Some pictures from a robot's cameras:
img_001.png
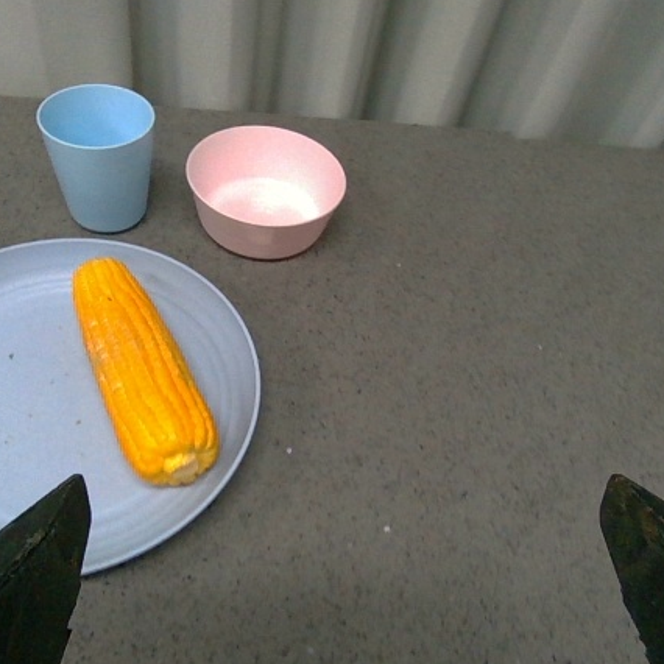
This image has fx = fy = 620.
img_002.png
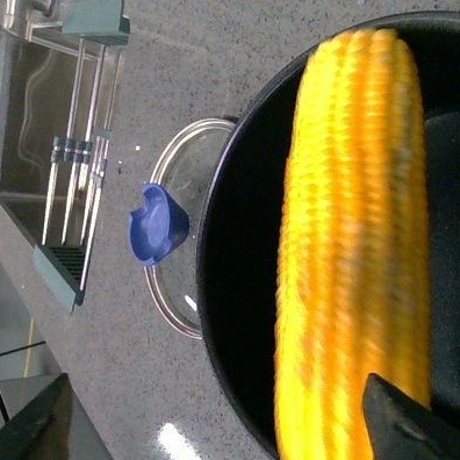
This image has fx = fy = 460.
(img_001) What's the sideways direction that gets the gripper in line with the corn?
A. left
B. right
A
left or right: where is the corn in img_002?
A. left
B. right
B
